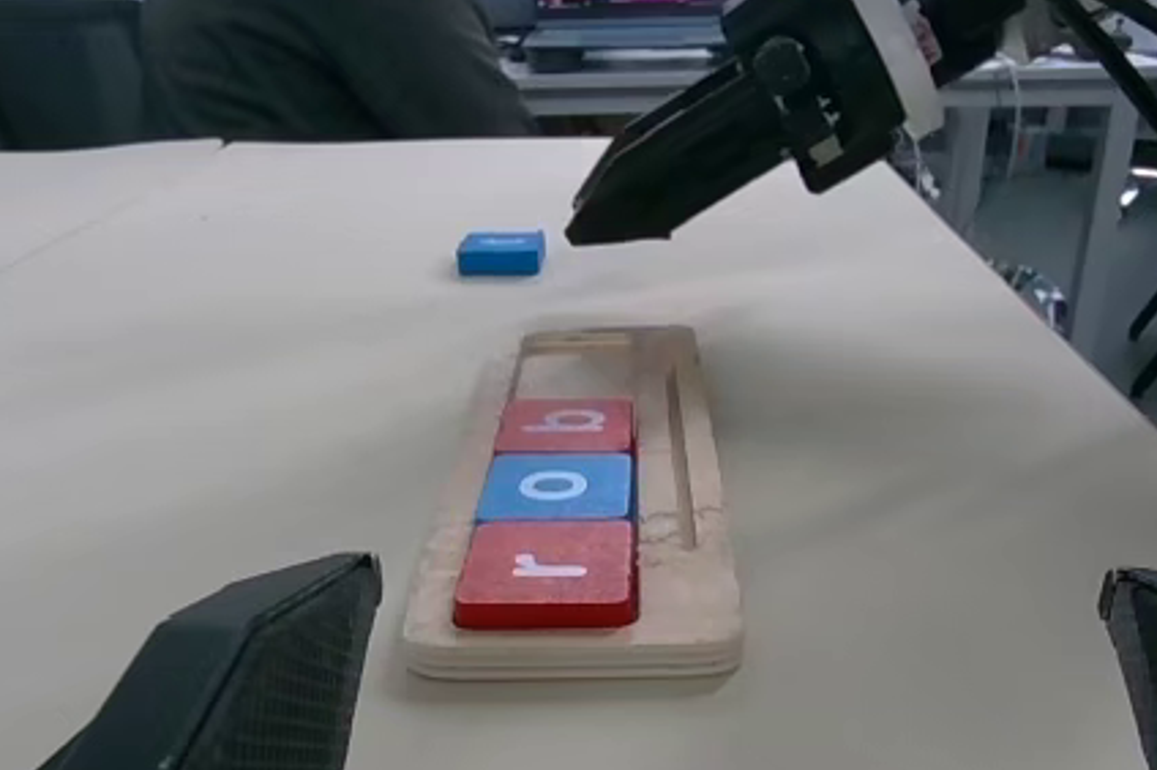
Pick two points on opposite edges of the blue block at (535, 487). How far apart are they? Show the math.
Real size ≈ 3.1 cm
Endpoints: (483, 489), (630, 486)
Size in pixels = sqrt((630 - 483)^2 + (489 - 486)^2) = 147 px
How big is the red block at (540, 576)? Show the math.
Real size ≈ 3.2 cm
Endpoints: (462, 576), (637, 576)
Size in pixels = 637 - 462 = 175 px
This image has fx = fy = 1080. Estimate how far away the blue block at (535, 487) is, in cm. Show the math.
Distance = focal length * real size / size in pixels = 1080 * 3.1 / 147 = 22.8 cm
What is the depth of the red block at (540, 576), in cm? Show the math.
Distance = focal length * real size / size in pixels = 1080 * 3.2 / 175 = 19.7 cm
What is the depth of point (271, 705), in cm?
7.5
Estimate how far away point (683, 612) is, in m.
0.195
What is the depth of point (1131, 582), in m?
0.098
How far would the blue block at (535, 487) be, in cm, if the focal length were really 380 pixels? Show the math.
Distance = focal length * real size / size in pixels = 380 * 3.1 / 147 = 8.0 cm
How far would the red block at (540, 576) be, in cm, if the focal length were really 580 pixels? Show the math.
Distance = focal length * real size / size in pixels = 580 * 3.2 / 175 = 10.6 cm
